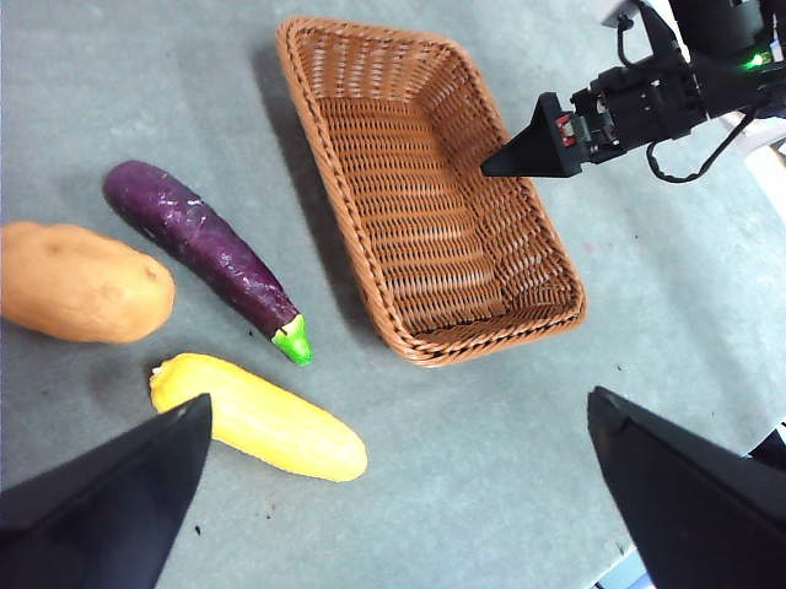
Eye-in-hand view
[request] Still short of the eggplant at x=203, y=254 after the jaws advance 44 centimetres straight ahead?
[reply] no
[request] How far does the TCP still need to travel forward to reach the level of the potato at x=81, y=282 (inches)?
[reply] 6.1
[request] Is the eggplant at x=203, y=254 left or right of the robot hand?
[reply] left
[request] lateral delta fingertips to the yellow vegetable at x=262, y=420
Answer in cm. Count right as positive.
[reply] -7.7
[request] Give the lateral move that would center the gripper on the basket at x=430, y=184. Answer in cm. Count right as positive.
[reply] +2.6
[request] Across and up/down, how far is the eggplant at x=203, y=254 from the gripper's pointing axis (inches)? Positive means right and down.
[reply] [-4.9, +1.0]
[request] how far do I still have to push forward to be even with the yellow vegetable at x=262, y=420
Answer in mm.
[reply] 150
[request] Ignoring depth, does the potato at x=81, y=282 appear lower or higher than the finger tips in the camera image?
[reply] higher
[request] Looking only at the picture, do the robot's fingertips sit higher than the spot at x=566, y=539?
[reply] yes
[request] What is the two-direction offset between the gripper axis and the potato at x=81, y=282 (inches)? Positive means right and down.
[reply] [-6.4, +0.9]
